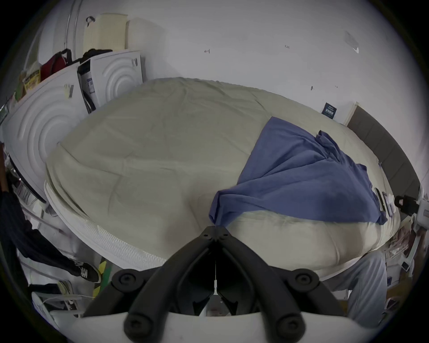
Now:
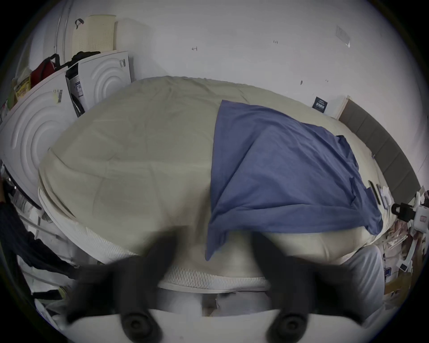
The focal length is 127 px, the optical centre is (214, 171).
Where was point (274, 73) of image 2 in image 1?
[284, 78]
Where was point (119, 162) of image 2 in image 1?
[138, 159]
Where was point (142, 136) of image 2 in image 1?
[161, 135]
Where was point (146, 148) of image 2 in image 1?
[166, 147]
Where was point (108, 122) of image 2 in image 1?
[122, 120]
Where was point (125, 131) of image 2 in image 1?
[142, 129]
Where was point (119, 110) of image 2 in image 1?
[134, 108]
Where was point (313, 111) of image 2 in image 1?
[322, 118]
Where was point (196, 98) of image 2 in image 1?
[213, 101]
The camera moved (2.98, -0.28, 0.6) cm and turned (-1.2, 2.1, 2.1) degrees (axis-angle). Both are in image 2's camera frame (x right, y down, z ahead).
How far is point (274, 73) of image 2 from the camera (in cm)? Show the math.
In image 1: (284, 78)
Lens distortion: too large to triangulate
Depth ≈ 79.9 cm
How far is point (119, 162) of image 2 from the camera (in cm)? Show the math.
In image 1: (138, 159)
Lens distortion: too large to triangulate
Depth ≈ 20.5 cm
